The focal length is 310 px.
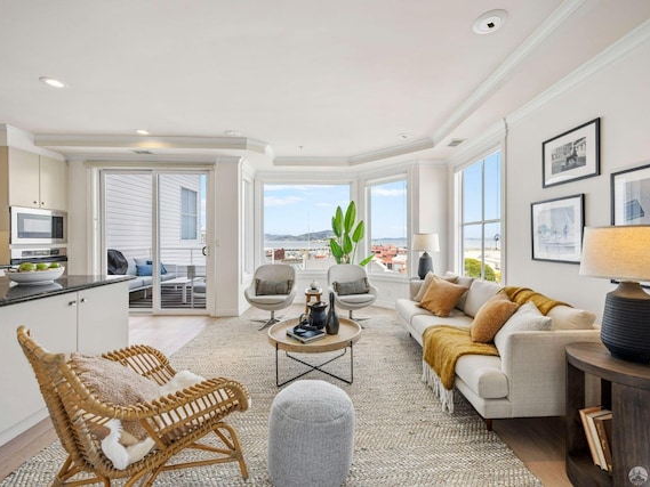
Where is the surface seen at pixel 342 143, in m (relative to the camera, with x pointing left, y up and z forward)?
(-0.26, 1.44, 4.46)

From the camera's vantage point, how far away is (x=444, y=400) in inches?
84.9

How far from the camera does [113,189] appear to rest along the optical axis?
5201 mm

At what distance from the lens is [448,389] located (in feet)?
6.90

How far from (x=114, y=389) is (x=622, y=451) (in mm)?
2191

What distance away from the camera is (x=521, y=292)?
251 cm

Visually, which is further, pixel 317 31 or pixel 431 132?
pixel 431 132

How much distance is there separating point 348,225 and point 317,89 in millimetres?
2574

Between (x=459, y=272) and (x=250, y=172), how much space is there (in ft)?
12.5

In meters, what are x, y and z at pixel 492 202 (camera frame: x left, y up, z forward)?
(-2.09, 0.51, 3.75)

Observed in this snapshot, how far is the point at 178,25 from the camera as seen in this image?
207 cm

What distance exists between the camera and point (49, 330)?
6.94 ft

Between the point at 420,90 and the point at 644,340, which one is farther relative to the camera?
the point at 420,90

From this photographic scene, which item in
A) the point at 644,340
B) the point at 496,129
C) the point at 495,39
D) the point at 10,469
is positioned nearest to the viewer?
the point at 644,340

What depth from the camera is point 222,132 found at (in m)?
4.14

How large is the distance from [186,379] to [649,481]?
222 cm

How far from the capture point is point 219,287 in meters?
4.85

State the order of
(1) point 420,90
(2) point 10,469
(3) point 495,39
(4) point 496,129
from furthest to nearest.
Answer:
(4) point 496,129 → (1) point 420,90 → (3) point 495,39 → (2) point 10,469

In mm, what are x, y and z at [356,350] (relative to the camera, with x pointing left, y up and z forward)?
(-353, -1152, 3320)

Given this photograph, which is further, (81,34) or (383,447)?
(81,34)

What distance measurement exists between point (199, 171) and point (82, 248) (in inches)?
82.0

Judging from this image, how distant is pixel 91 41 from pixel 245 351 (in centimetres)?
290

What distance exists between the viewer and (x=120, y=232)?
5373 mm
